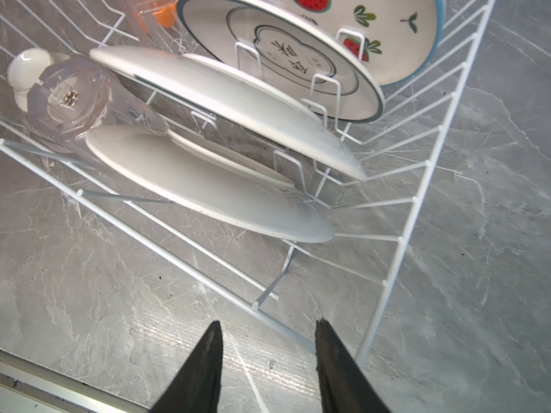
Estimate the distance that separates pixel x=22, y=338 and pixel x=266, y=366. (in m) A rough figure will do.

0.27 m or so.

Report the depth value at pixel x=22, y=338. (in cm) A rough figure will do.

It's 25 cm away.

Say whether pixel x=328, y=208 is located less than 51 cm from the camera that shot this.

yes

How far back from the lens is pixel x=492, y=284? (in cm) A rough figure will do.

It's roughly 24 cm from the lens.

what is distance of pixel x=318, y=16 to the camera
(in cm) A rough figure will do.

About 20 cm.

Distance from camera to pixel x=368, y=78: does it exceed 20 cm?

no

